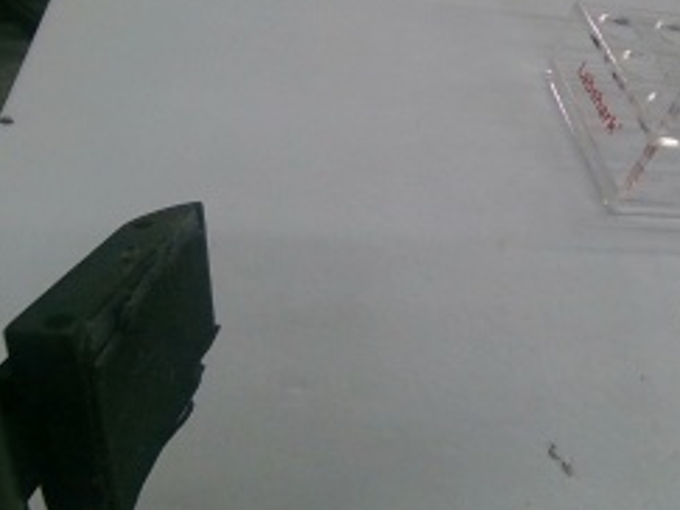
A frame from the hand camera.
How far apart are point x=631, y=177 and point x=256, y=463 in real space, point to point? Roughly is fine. Around 15 centimeters.
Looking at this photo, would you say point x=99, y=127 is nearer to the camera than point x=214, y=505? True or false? False.
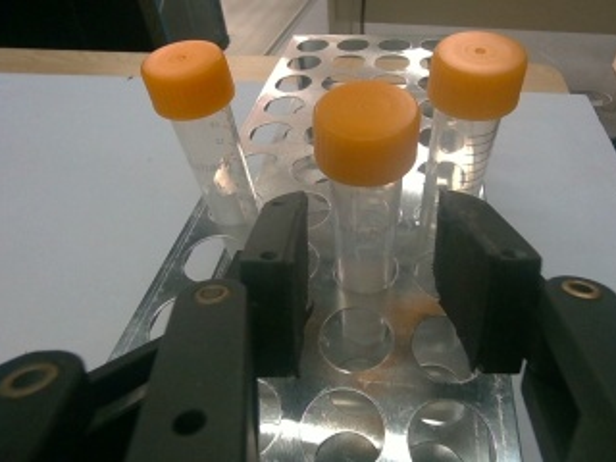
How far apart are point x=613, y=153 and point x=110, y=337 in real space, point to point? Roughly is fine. Around 33 centimeters.
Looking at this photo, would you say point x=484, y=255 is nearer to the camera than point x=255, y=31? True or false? True.
